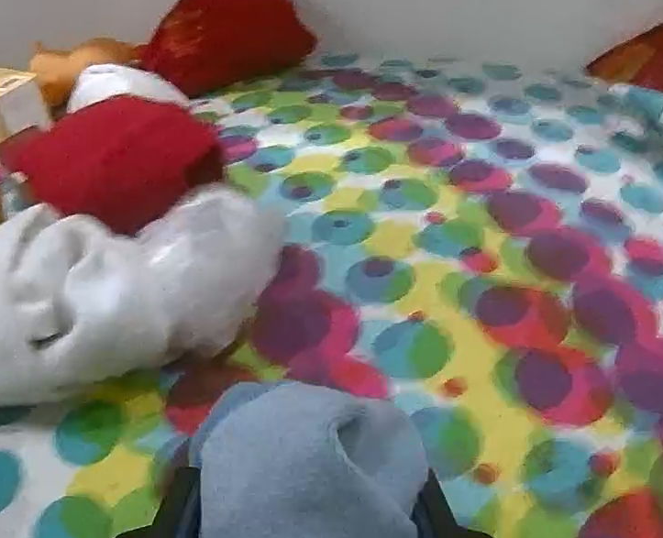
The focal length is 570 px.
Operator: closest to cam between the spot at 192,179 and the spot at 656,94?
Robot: spot at 192,179
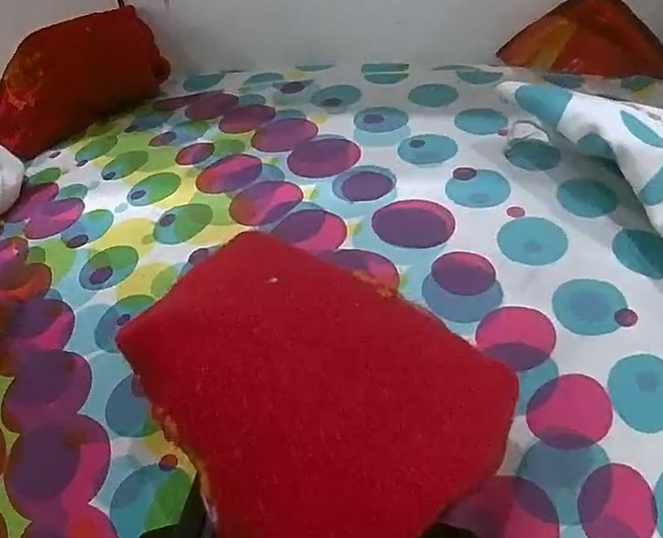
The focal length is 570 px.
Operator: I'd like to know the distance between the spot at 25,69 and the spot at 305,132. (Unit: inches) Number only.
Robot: 6.3
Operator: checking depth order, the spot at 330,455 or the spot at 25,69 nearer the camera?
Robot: spot at 330,455
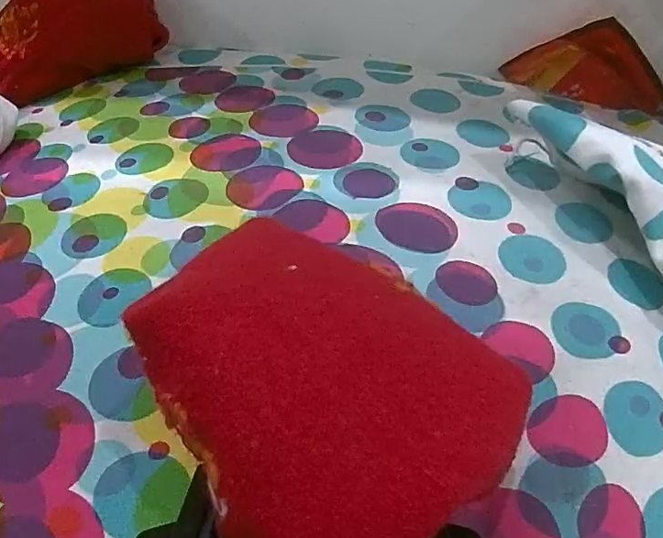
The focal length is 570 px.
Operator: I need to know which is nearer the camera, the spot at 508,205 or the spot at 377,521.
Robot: spot at 377,521
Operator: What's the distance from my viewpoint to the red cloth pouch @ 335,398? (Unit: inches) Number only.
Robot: 3.5
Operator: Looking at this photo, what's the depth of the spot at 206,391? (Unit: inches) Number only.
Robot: 3.5
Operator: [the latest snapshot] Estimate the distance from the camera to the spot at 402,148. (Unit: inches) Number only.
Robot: 9.0
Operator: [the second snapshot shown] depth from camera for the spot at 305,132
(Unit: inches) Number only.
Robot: 9.8
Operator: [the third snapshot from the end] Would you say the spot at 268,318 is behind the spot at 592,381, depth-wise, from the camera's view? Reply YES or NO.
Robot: YES
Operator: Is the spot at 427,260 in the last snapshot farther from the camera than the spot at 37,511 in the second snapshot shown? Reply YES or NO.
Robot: YES
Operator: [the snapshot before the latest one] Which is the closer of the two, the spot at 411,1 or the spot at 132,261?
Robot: spot at 132,261
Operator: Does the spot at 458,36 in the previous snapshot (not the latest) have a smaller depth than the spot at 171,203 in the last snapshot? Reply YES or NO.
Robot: NO
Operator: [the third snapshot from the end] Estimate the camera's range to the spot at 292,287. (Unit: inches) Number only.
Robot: 7.7
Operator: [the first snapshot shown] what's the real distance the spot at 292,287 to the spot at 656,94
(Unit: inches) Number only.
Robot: 7.8
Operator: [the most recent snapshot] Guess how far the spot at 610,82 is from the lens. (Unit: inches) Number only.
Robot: 10.2
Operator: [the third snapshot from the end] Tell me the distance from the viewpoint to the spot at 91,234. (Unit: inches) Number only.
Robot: 5.7
